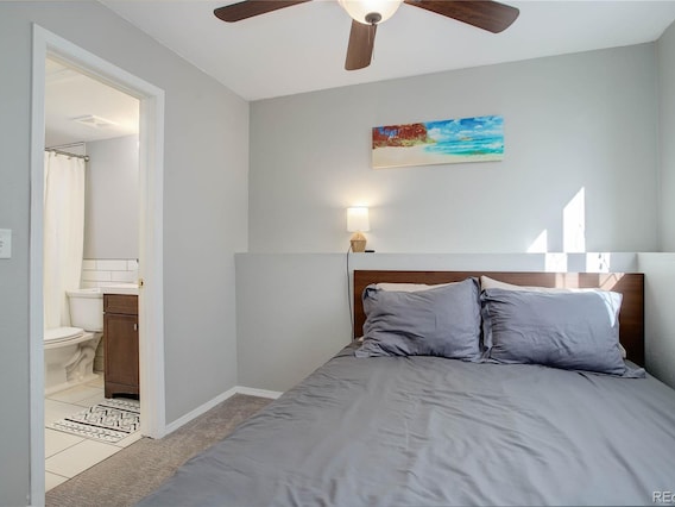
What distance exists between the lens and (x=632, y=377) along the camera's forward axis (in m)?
1.62

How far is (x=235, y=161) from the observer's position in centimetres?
310

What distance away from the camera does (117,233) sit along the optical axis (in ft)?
12.3

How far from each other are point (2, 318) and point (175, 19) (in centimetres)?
181

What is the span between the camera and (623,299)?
2.08 m

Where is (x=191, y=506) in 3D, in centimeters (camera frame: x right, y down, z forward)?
(-32, 56, 80)

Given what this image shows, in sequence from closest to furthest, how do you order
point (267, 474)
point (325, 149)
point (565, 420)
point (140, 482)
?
point (267, 474)
point (565, 420)
point (140, 482)
point (325, 149)

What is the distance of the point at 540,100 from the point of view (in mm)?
2453

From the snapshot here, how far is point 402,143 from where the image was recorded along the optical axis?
8.99 feet

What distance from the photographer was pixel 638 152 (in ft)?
7.43

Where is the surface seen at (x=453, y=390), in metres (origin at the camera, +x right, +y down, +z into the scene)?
(0.48, 0.57, 1.45)

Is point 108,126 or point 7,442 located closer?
point 7,442

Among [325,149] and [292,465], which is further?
[325,149]

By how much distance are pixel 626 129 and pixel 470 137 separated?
99cm

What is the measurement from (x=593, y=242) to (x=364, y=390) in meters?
1.97

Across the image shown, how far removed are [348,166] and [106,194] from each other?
2.68m

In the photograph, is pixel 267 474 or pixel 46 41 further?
pixel 46 41

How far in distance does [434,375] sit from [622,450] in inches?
29.6

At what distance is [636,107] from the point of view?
2262 mm

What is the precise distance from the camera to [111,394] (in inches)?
115

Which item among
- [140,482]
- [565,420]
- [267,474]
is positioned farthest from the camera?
[140,482]

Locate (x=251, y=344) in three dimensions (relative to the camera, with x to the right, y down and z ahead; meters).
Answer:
(-0.73, 0.78, 3.04)

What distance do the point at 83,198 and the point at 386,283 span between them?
3.42 m
